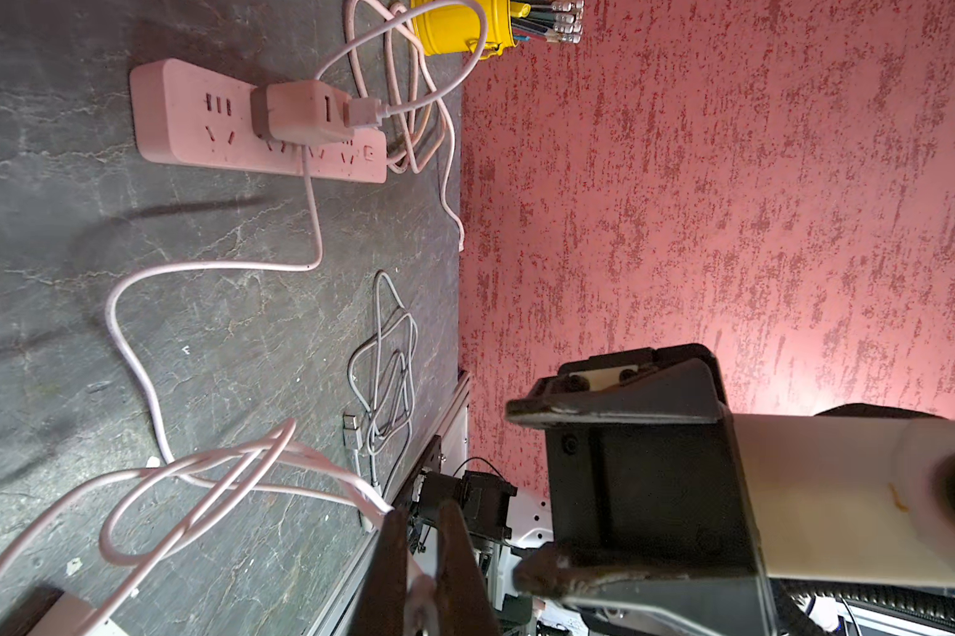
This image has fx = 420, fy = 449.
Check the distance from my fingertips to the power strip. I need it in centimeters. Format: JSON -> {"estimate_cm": 20.3}
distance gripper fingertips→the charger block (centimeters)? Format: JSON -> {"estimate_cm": 20.2}
